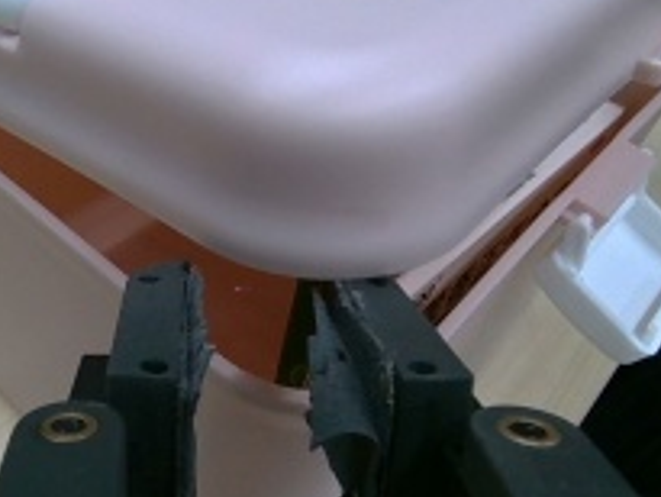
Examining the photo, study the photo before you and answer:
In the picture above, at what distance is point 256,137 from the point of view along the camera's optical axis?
90mm

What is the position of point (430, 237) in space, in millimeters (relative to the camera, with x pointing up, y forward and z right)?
(1, 101, 13)

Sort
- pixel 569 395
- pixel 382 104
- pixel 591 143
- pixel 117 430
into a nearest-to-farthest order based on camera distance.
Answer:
1. pixel 117 430
2. pixel 382 104
3. pixel 591 143
4. pixel 569 395

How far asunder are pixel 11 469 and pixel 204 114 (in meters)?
0.05

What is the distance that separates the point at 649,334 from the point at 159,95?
5.35 inches

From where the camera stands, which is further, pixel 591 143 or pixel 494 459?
pixel 591 143

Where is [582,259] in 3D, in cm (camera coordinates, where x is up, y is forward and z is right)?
(-0.3, 17.9, 5.8)

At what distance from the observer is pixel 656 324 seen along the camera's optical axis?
0.18 m

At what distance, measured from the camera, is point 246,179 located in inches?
3.67

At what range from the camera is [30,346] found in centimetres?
18.7

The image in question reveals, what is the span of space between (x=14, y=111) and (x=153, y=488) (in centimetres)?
9.0

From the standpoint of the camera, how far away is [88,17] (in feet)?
0.33

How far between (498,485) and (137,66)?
6.9 cm

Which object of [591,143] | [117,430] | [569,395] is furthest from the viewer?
[569,395]

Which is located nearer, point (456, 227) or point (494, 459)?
point (494, 459)

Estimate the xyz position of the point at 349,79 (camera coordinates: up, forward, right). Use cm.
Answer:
(2.1, 9.1, 0.2)

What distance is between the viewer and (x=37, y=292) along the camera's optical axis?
16.3 cm

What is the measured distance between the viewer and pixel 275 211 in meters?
0.09

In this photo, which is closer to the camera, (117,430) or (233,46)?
(117,430)

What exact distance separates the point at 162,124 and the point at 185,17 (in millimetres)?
15

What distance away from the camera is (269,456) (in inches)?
4.82

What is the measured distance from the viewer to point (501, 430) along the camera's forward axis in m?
0.07
